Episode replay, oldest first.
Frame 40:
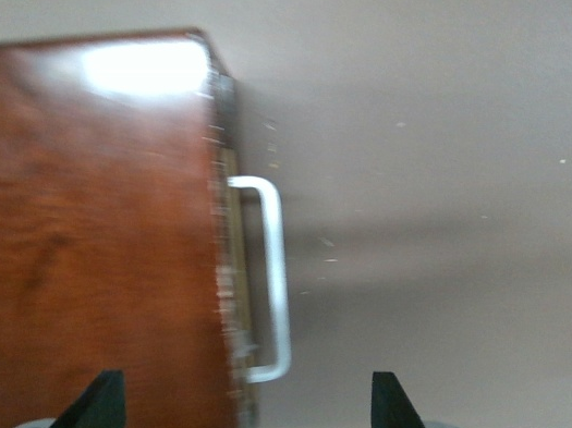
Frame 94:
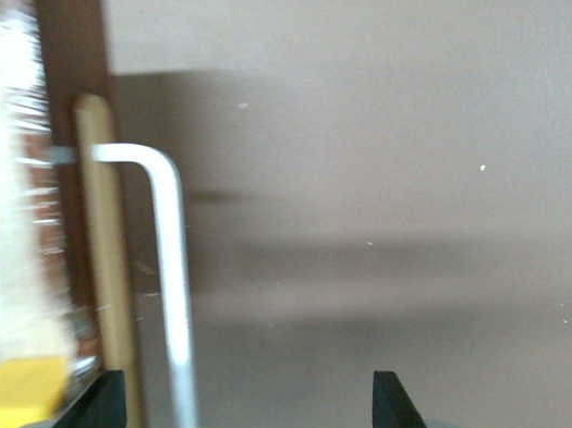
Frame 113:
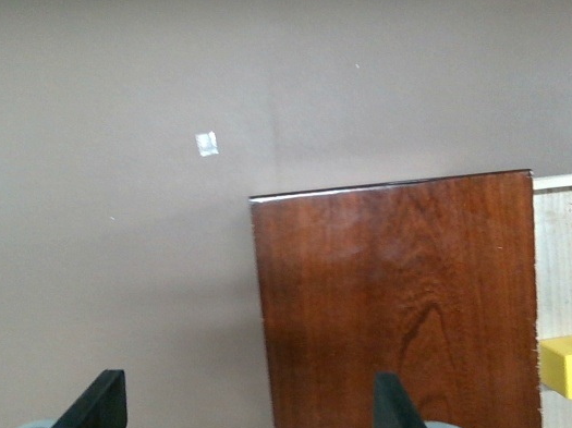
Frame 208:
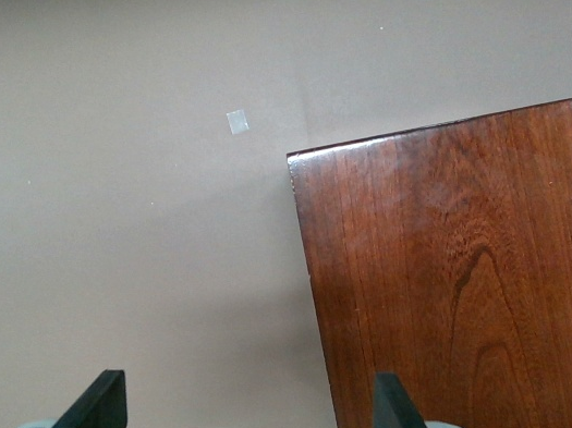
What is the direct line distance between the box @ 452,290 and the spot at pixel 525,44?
39.0 cm.

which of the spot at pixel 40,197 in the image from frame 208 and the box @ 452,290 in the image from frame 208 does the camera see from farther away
The spot at pixel 40,197 in the image from frame 208.

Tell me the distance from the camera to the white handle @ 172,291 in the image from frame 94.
19.2 cm.

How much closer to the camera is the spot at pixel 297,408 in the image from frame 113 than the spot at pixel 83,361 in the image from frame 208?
22.4 cm.

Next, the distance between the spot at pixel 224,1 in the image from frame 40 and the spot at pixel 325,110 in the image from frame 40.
15.1 cm.

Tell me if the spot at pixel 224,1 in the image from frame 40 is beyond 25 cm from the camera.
Yes.

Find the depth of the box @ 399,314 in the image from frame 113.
38.5 cm.

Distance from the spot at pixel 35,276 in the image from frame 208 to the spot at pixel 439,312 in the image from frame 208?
55.6 cm.

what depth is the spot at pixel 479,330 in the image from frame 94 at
35.1 cm.

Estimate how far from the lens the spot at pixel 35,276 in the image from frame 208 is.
60.5 cm.

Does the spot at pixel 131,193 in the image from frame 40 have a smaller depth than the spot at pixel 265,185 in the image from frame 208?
Yes.

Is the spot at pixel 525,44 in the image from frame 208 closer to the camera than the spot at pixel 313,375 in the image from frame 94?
No.

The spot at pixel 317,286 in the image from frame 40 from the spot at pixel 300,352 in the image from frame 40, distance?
8.6 cm.

